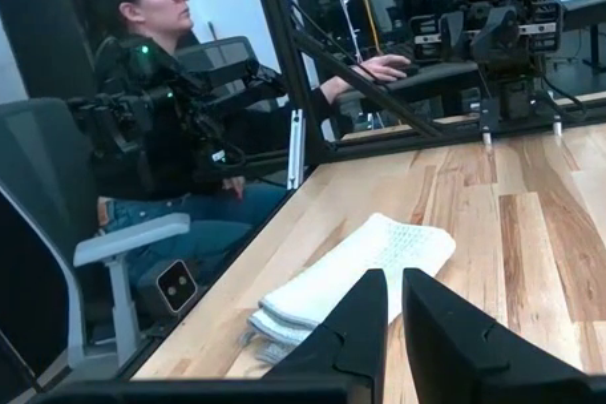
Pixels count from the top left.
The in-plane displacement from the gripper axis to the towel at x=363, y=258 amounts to 0.002 m to the left and 0.145 m down.
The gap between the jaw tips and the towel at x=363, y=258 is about 0.335 m.
